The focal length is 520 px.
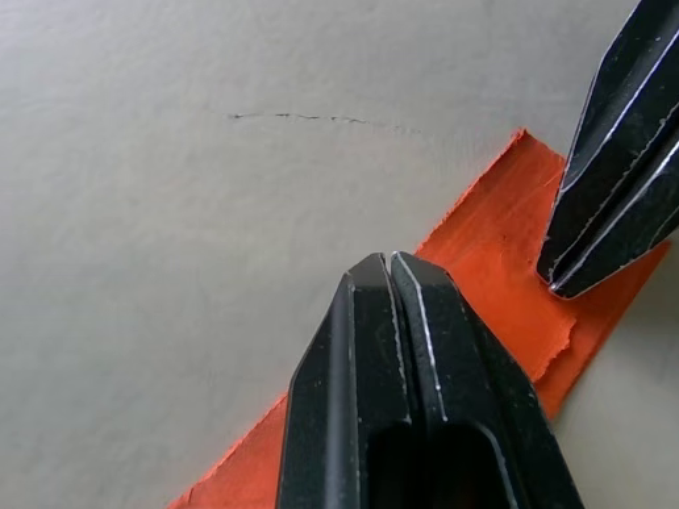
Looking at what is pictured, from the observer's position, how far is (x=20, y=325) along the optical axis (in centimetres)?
10.5

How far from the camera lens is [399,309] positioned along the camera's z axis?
75mm

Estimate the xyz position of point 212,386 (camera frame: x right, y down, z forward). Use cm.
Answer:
(-2.4, 2.5, 9.9)

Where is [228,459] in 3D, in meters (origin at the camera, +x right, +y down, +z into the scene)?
(-0.020, 0.037, 0.094)

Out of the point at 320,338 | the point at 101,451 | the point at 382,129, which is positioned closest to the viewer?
the point at 320,338

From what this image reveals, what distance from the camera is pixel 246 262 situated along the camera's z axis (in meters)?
0.110

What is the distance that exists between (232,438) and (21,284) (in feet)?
0.182

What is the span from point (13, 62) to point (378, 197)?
0.103m

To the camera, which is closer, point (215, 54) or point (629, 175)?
point (629, 175)

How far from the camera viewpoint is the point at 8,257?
0.365ft

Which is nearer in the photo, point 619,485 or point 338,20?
point 619,485

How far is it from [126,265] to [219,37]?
68 mm

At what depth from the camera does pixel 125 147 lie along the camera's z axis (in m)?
0.123

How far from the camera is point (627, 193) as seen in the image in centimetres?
9.2

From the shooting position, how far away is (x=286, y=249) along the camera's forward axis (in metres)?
0.111

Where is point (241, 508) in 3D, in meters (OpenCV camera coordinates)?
(-0.017, 0.043, 0.090)

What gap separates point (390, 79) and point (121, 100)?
6.8cm

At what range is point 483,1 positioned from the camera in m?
0.143

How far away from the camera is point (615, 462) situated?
0.307 feet

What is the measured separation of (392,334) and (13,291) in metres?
0.085

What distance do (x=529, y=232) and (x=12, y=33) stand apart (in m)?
0.145

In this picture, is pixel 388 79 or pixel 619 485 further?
pixel 388 79

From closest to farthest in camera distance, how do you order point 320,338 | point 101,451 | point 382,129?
point 320,338 < point 101,451 < point 382,129
